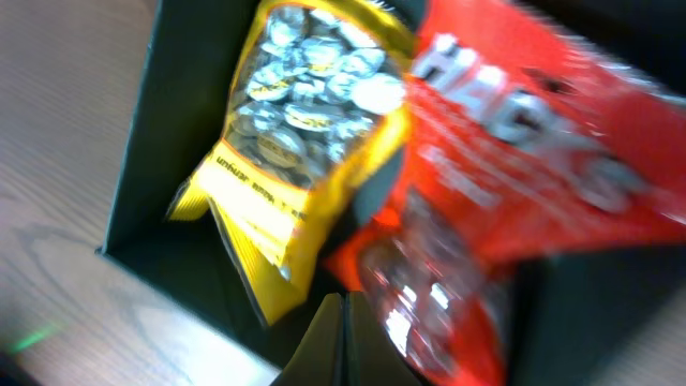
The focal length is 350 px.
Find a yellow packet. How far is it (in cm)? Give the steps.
Pixel: (317, 121)
Opposite edges: (225, 121), (362, 182)
Size in the image = sqrt((362 - 225)^2 + (182 - 121)^2) = 150 px
Physical size: about 7.4 cm
Distance from the camera = focal length * physical size / size in the image = 350 * 7.4 / 150 = 17.3 cm
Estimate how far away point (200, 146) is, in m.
0.184
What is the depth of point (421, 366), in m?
0.151
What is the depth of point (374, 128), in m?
0.162
